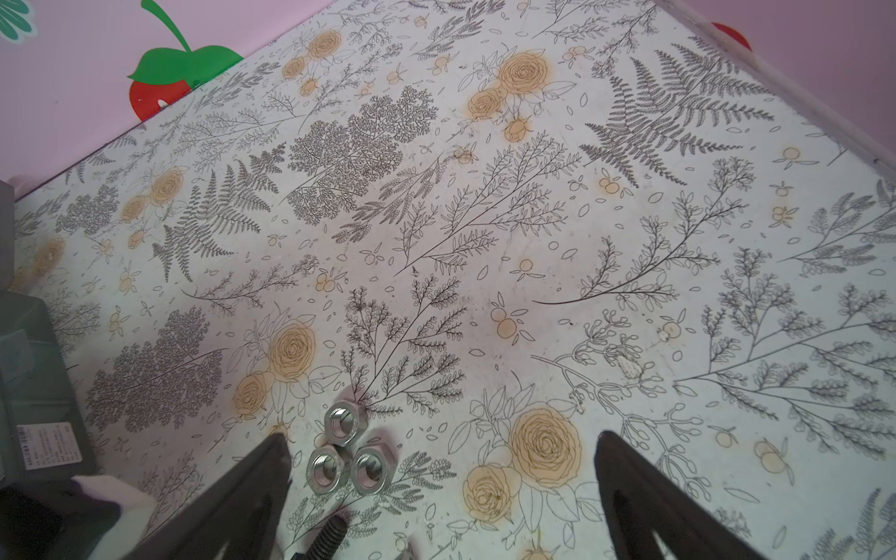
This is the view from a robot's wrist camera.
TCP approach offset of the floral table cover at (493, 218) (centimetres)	16
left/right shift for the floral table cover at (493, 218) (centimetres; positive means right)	+4
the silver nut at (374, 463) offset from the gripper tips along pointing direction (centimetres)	6
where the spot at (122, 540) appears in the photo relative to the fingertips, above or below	below
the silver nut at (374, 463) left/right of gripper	left
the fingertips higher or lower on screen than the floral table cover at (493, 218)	lower
